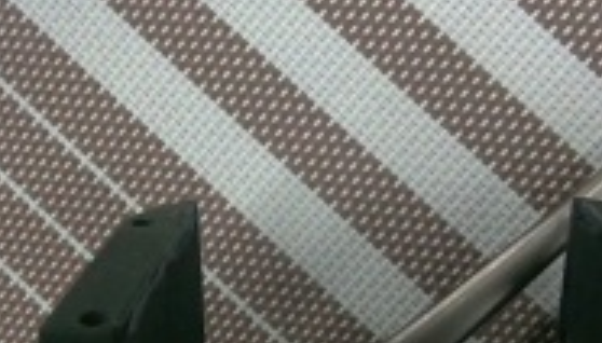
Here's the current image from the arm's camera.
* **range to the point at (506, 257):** 4.5in
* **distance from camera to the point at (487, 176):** 4.6in
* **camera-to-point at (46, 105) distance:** 5.1in
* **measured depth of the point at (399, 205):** 4.7in
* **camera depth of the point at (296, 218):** 4.8in
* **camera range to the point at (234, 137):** 4.9in
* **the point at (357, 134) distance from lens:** 4.8in
